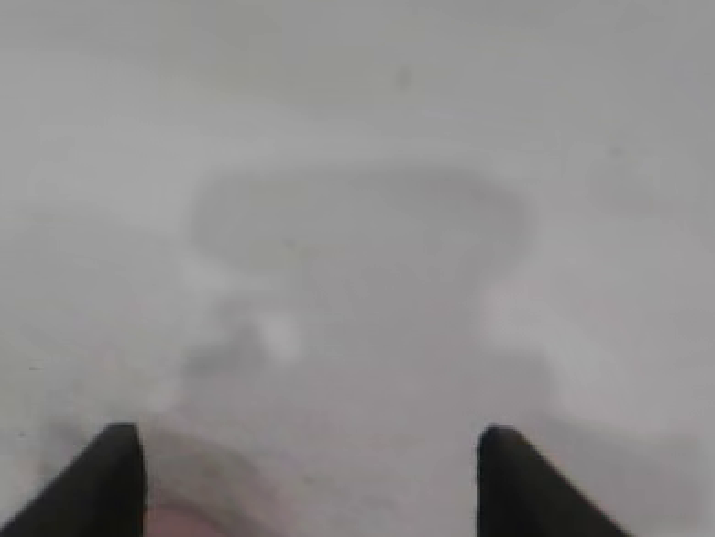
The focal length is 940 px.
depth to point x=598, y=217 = 24 cm.
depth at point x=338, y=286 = 24 cm.
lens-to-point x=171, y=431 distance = 24 cm.
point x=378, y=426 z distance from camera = 24 cm.
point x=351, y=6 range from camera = 24 cm.
